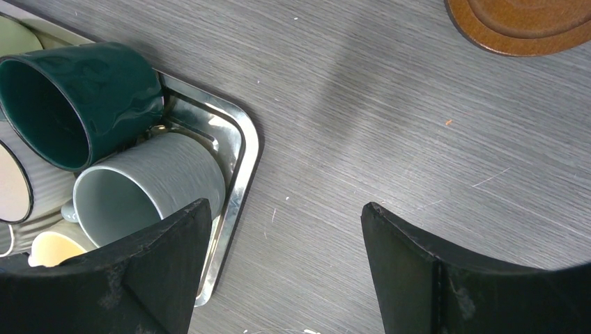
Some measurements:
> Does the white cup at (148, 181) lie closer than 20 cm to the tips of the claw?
yes
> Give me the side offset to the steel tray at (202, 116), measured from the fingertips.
left by 7.9 cm
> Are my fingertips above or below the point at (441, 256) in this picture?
above
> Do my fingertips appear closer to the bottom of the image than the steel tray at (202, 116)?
yes
